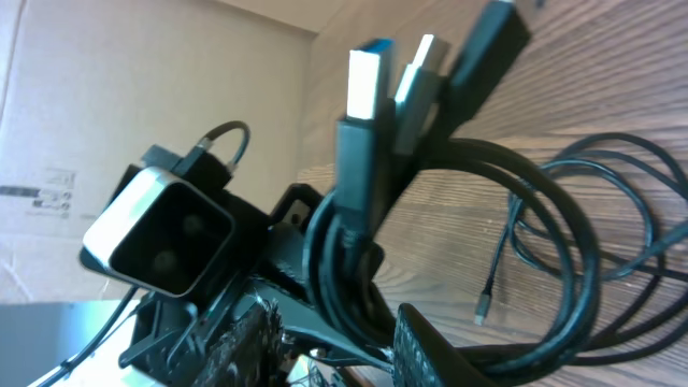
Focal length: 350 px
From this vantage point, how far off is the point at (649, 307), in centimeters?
22.7
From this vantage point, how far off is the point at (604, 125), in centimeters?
26.4
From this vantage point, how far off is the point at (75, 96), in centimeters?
74.6
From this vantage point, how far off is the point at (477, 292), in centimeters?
35.7
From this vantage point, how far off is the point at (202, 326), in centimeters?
16.4
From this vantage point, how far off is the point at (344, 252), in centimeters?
10.9
